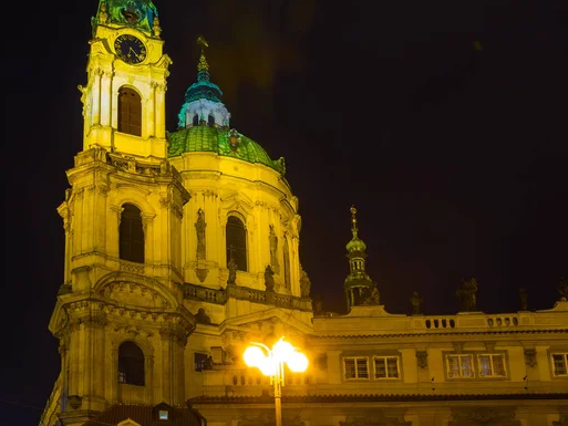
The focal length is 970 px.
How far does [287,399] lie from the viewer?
44.6 metres

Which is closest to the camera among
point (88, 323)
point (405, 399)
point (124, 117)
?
point (405, 399)

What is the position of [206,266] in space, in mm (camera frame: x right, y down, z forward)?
(-5525, 3788, 69133)

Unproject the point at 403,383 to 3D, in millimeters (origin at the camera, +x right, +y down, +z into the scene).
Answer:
(5918, 8441, 48244)

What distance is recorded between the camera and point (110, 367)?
5494 cm

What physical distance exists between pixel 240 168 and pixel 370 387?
99.6 ft

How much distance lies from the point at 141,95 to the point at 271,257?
16260 mm

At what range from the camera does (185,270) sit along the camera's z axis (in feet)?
226

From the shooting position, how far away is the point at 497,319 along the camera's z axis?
1958 inches

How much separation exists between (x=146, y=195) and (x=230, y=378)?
19.3m

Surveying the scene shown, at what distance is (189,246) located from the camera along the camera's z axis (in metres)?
69.8

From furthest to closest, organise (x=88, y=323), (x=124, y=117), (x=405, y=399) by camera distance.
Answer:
(x=124, y=117) > (x=88, y=323) > (x=405, y=399)

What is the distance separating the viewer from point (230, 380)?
45.7 meters

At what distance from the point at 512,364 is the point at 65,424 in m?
23.9

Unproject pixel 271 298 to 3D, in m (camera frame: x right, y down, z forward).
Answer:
(-0.82, 5.73, 65.29)

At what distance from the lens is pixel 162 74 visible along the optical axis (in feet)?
218

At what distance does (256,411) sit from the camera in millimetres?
44246

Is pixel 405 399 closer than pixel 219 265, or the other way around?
pixel 405 399

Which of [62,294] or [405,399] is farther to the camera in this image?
[62,294]

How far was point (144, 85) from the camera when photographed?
66025 millimetres

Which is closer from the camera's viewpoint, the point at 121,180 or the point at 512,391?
the point at 512,391

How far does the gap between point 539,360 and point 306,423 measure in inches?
495

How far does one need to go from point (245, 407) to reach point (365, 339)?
26.6 ft
